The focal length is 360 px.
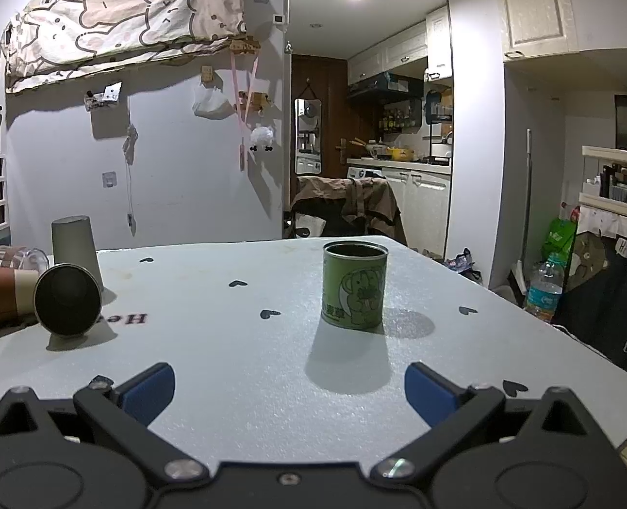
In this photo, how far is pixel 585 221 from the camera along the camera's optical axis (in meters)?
1.225

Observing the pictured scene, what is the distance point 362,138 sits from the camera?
11.754 ft

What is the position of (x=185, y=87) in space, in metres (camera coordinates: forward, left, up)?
(1.170, 0.460, 0.620)

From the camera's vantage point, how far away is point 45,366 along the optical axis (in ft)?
0.907

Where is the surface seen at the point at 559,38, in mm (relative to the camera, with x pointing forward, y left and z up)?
(1048, -1045, 926)

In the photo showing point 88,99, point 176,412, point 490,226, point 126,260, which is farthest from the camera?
point 490,226

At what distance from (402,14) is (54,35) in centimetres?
209.4

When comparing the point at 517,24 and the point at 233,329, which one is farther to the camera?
the point at 517,24

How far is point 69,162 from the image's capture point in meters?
1.108

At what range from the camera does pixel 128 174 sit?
1.198 m

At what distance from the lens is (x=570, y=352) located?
13.08 inches

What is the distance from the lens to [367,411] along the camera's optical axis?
0.261 meters

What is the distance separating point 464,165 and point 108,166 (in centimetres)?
175.2

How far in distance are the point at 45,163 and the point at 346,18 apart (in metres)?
2.194

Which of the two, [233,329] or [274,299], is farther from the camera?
[274,299]

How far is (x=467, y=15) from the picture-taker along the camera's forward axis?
1571 mm

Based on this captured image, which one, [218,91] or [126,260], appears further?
[218,91]

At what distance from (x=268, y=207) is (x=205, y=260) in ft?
2.537

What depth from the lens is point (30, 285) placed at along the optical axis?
1.187ft

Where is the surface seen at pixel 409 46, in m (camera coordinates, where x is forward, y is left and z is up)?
(2.295, -0.726, 1.547)

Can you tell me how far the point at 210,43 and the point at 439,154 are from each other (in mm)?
1564

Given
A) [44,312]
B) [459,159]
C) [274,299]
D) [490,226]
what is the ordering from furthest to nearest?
1. [459,159]
2. [490,226]
3. [274,299]
4. [44,312]

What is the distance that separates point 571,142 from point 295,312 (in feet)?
6.682
